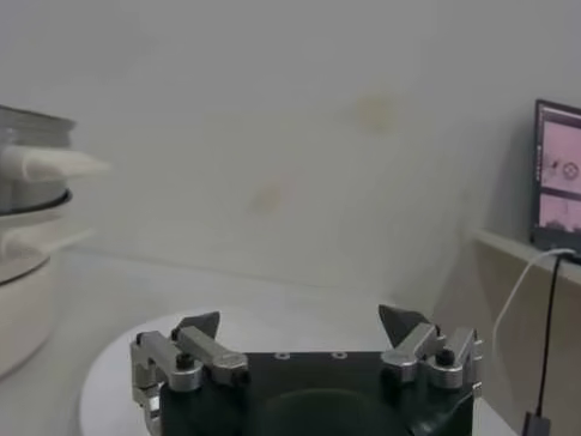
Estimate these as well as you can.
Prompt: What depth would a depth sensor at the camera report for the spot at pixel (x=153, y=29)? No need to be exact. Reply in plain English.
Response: In this image, the depth of the spot at pixel (x=153, y=29) is roughly 0.62 m.

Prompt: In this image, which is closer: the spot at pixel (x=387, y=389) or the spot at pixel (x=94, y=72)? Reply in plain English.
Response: Looking at the spot at pixel (x=387, y=389) and the spot at pixel (x=94, y=72), the camera sits closer to the spot at pixel (x=387, y=389).

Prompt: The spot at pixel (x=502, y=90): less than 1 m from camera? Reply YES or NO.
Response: YES.

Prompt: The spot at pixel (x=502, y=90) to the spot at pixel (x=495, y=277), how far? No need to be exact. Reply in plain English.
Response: The 3D distance between the spot at pixel (x=502, y=90) and the spot at pixel (x=495, y=277) comes to 0.38 m.

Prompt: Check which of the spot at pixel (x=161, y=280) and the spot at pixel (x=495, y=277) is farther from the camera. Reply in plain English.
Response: Looking at the spot at pixel (x=161, y=280) and the spot at pixel (x=495, y=277), the one further back is the spot at pixel (x=495, y=277).

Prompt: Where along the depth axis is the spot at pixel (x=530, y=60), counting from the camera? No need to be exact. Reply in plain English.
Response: The depth of the spot at pixel (x=530, y=60) is 0.77 m.

